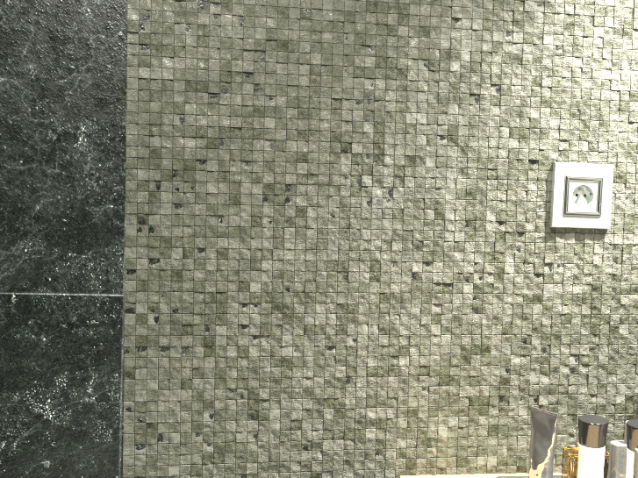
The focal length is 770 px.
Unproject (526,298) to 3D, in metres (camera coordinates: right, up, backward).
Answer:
(0.41, -0.12, -1.49)

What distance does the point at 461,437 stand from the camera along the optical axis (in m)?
1.51

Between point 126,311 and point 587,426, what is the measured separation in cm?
85

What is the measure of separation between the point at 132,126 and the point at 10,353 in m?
0.46

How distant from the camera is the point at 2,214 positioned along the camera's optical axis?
144 cm

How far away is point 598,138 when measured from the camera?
1.46 metres

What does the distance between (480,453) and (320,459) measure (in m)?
0.32

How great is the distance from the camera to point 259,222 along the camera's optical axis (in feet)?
4.77

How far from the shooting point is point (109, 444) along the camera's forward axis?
1.48 meters

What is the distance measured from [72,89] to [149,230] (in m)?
0.28

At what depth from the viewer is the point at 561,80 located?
1450 millimetres

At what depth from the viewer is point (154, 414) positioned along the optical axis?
1478 millimetres

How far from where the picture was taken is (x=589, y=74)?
1453 millimetres

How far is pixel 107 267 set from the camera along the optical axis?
1.45 metres

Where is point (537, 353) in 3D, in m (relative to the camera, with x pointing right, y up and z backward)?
(0.44, -0.23, -1.50)

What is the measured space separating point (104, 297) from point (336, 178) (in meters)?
0.48

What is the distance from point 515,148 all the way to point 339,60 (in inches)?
15.0

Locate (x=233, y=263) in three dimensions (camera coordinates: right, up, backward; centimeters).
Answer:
(-16, -5, -146)
